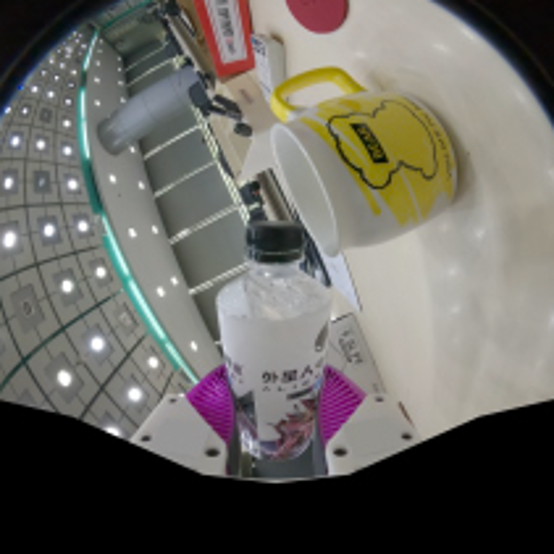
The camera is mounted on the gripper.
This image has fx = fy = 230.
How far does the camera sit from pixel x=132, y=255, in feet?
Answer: ~11.3 ft
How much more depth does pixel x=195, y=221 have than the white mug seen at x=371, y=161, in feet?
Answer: ~16.8 ft
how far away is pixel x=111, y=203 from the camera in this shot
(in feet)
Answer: ~10.4 ft
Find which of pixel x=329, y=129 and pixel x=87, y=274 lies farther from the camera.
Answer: Pixel x=87, y=274
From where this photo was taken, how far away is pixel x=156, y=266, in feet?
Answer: ~13.7 ft
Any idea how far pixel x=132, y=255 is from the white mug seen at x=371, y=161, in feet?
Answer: ~13.9 ft
